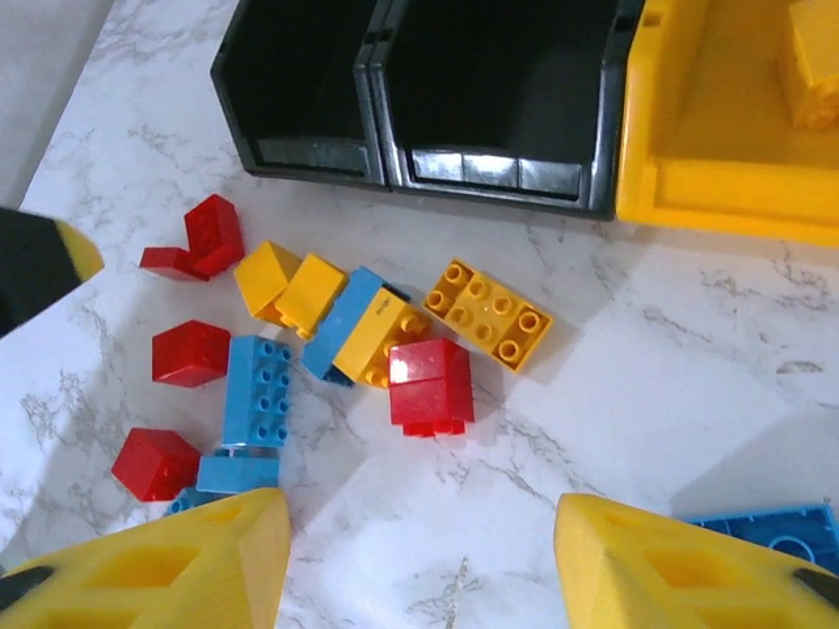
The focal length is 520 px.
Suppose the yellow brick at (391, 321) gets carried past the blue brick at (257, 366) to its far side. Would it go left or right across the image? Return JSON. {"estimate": "left"}
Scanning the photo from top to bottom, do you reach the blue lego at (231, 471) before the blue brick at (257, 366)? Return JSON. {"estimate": "no"}
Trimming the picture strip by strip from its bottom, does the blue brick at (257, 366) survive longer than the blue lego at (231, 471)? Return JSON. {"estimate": "yes"}
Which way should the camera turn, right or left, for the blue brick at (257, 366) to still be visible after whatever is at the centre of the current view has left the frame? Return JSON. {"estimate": "left"}
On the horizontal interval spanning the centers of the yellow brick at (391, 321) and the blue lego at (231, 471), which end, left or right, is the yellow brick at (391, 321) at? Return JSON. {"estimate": "right"}
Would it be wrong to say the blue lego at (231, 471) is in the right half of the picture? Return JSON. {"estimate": "yes"}
